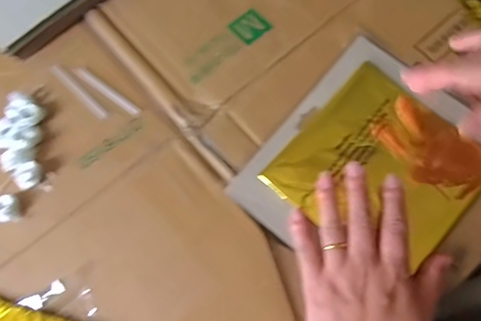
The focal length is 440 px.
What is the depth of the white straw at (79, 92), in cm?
40.3
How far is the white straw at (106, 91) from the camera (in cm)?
40.6
